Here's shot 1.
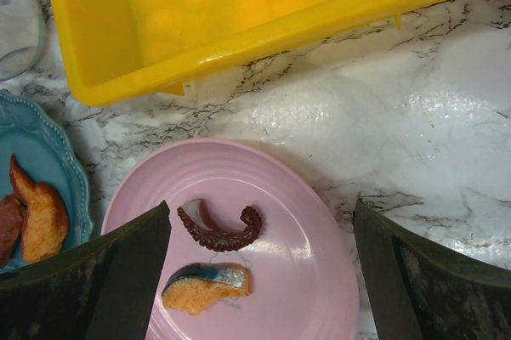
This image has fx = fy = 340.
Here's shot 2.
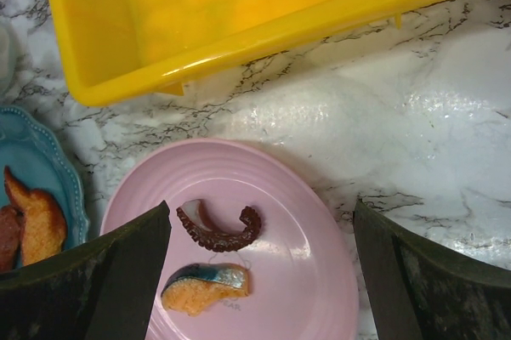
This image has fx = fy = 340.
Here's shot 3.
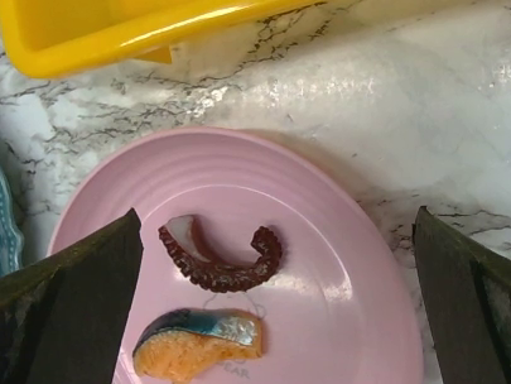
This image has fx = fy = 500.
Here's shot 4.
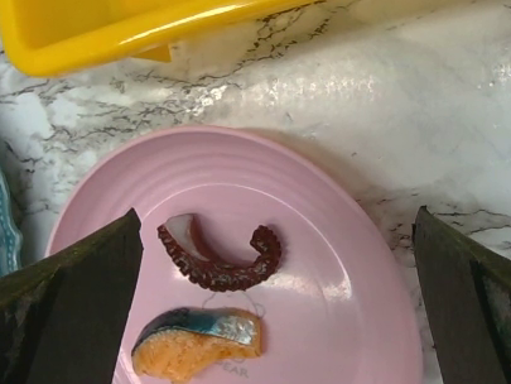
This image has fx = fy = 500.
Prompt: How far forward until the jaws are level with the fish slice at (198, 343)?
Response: 0.4 inches ahead.

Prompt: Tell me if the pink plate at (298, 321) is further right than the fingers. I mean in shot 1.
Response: yes

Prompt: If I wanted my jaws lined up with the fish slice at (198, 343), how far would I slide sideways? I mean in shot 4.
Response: 1.7 inches to the left, approximately.

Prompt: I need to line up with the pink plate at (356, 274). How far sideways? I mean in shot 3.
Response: Maybe 1.4 inches to the right.

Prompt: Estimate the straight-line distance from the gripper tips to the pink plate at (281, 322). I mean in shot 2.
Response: 5.0 inches away.

